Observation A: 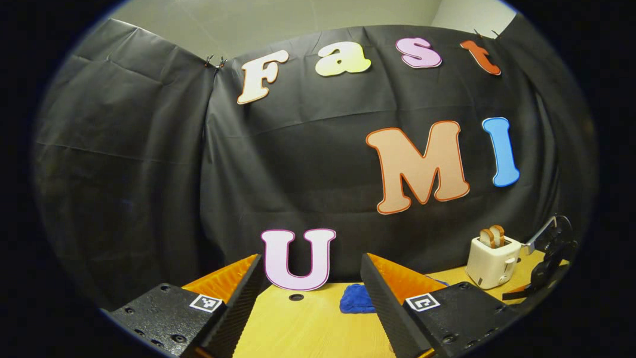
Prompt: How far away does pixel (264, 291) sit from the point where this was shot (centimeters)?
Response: 58.6

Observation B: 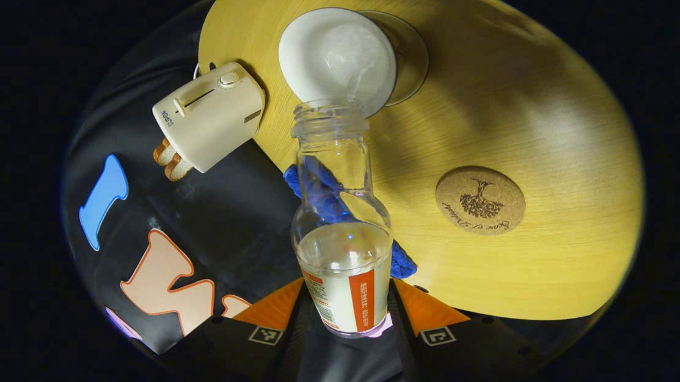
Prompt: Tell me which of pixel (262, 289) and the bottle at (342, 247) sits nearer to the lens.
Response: bottle at (342, 247)

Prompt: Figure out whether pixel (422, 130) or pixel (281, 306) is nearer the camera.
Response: pixel (281, 306)

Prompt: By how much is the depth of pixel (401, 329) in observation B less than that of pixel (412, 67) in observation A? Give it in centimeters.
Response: 51.9

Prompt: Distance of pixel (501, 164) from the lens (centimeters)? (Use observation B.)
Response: 11.0

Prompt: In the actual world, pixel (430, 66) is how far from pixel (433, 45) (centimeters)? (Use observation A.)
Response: 18.7

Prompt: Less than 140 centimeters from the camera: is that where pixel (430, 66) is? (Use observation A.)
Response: Yep.

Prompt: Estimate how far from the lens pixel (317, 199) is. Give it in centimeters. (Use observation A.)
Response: 65.3

